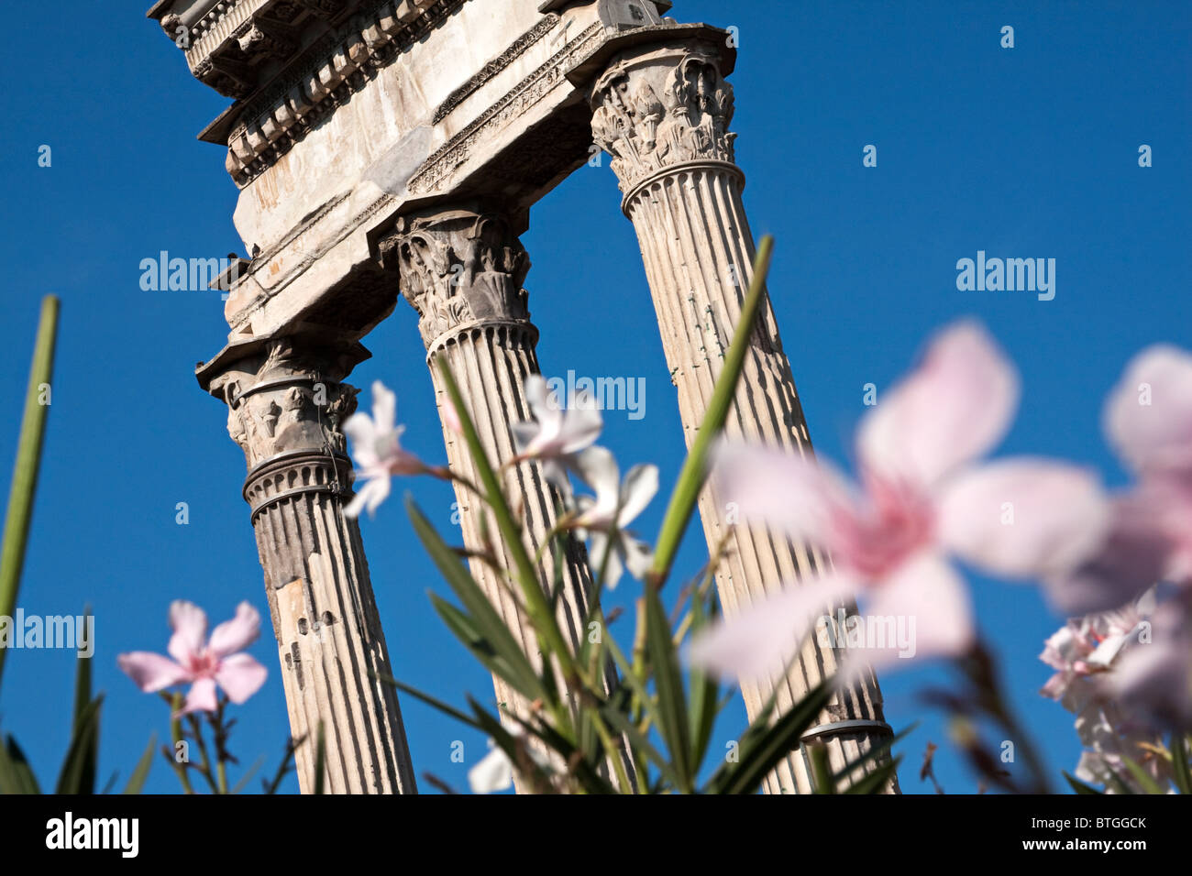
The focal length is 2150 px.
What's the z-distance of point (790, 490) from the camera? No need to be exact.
53 cm
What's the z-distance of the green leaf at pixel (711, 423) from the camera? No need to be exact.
62 cm
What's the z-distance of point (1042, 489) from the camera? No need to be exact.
52 cm
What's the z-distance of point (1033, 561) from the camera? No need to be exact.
52 cm
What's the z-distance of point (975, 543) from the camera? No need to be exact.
52 cm
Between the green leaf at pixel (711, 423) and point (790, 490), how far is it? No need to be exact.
9 cm
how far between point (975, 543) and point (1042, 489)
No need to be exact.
2 cm
